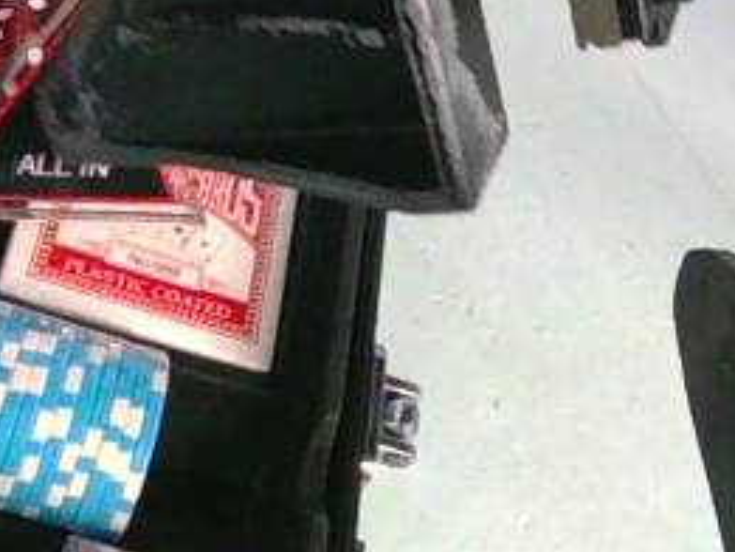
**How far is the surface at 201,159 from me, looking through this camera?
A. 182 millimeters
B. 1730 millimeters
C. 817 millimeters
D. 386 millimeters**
A

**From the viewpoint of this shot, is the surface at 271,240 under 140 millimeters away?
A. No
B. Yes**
A

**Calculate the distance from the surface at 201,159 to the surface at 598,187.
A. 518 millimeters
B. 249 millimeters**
B

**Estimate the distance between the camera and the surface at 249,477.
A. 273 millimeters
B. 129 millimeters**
A

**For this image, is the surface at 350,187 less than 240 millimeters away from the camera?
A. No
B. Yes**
B

